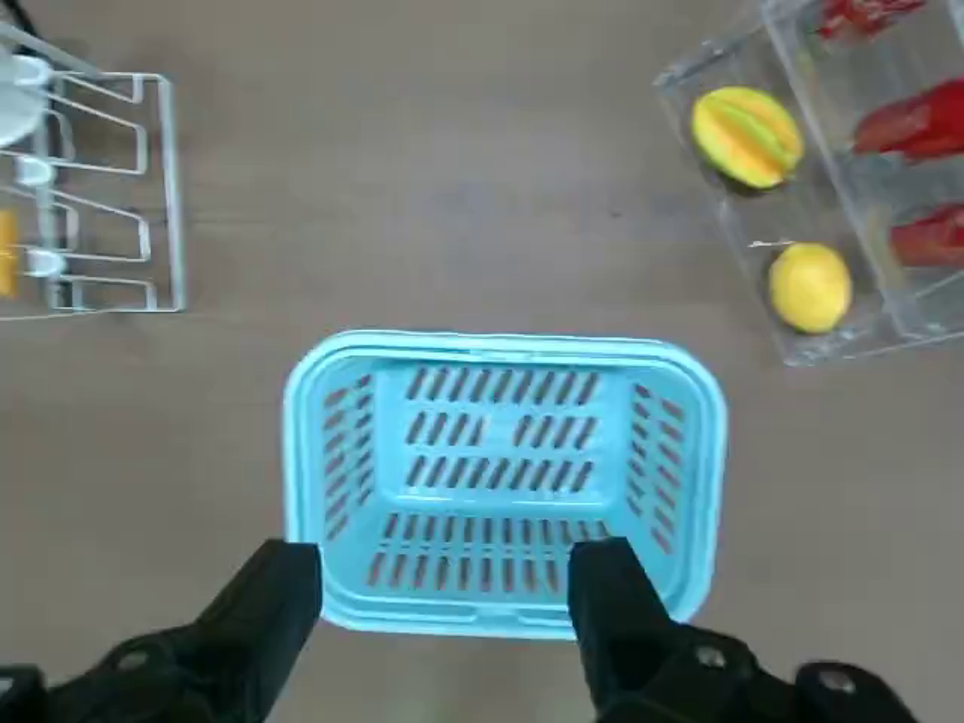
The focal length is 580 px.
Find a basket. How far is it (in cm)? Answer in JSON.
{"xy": [454, 460], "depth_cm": 61.5}
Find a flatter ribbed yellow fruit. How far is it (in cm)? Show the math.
Position in the image: (744, 131)
Opposite edges: (701, 98), (791, 170)
Size in the image = sqrt((791 - 701)^2 + (170 - 98)^2) = 115 px
Actual size: about 10.3 cm
Distance = focal length * actual size / size in the image = 580 * 10.3 / 115 = 51.9 cm
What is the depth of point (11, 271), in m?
0.515
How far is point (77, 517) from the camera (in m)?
0.638
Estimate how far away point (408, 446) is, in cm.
61.3
